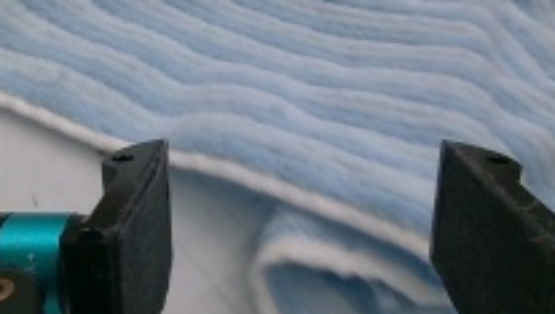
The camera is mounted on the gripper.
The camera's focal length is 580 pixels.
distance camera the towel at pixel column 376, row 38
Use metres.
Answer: It's about 0.256 metres away.
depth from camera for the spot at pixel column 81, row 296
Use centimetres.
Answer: About 7.3 centimetres from the camera.
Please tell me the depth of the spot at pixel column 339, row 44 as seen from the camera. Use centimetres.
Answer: The spot at pixel column 339, row 44 sits about 25.2 centimetres away.
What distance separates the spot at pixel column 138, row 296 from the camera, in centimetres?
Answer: That's 8.1 centimetres.
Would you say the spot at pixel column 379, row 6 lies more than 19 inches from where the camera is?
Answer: no
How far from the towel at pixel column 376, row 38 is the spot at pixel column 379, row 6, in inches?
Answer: 0.9 inches or so.
